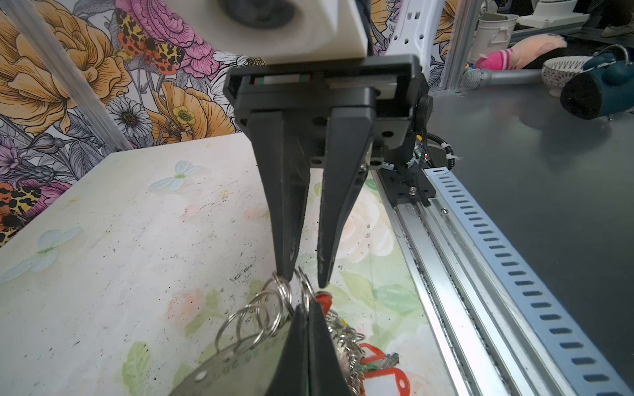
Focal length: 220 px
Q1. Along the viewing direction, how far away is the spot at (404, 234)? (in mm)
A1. About 318 millimetres

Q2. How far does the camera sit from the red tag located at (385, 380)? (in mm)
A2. About 199 millimetres

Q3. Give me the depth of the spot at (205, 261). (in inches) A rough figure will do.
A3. About 13 inches

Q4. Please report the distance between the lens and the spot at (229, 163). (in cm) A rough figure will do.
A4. About 51 centimetres

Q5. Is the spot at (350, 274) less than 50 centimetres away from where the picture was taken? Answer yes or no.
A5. Yes

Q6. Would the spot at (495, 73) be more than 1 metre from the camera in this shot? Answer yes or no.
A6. No

